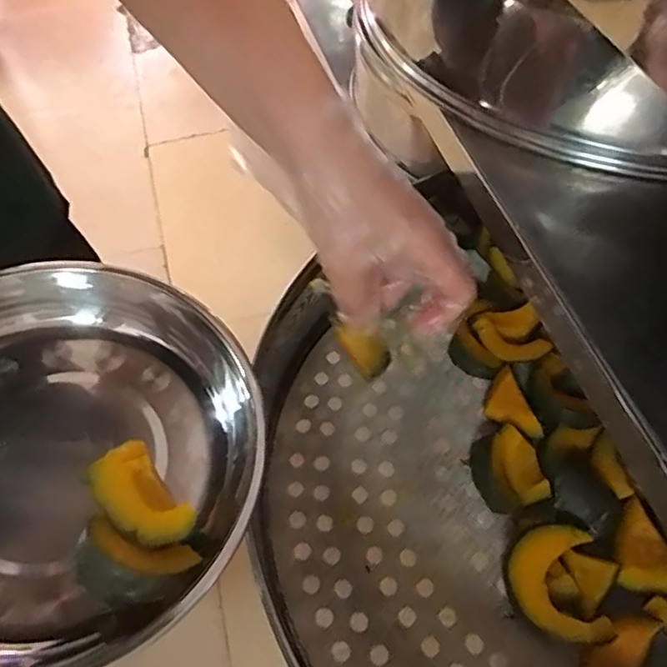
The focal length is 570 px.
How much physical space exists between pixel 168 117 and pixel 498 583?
66.55 inches

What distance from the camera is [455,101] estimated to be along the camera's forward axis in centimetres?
43.6

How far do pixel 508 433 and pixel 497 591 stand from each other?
0.111 metres

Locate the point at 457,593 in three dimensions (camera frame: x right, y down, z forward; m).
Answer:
(0.086, 0.180, 0.397)

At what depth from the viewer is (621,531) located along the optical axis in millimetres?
394

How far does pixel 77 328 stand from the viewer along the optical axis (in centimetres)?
35.2

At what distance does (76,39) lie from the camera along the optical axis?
1.781 meters

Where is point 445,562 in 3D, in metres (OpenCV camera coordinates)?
(0.080, 0.163, 0.409)

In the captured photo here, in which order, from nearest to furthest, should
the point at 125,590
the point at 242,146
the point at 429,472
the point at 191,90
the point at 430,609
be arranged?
the point at 125,590 → the point at 430,609 → the point at 429,472 → the point at 242,146 → the point at 191,90

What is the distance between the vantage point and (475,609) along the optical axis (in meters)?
0.390

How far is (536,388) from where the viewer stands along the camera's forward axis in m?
0.455

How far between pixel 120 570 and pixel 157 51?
1.844m

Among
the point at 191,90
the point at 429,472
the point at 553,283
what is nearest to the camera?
the point at 553,283

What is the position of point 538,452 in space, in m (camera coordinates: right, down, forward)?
(0.154, 0.090, 0.432)

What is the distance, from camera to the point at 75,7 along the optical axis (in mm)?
1799

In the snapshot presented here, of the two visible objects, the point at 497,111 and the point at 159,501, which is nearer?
the point at 159,501

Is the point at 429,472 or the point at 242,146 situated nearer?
the point at 429,472

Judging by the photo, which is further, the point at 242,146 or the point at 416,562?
the point at 242,146

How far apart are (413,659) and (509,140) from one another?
36.7 cm

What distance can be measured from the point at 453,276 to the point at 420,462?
18.9cm

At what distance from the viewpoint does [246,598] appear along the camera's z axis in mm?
822

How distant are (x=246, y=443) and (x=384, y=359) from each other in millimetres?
105

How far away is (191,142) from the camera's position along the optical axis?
4.801 ft
